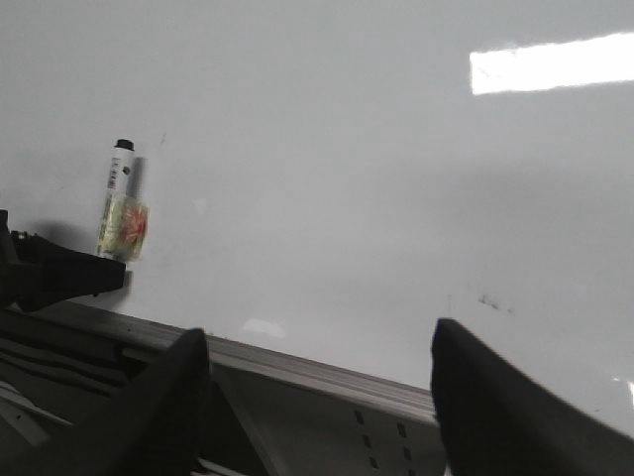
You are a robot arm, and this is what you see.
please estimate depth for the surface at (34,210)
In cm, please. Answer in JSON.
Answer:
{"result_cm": 47}
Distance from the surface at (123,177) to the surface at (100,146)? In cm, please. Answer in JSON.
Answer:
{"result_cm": 6}
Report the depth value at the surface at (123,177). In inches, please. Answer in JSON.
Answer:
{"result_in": 16}
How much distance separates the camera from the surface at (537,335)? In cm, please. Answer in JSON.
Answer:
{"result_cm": 28}
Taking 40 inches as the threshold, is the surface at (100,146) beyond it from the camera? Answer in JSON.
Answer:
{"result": false}
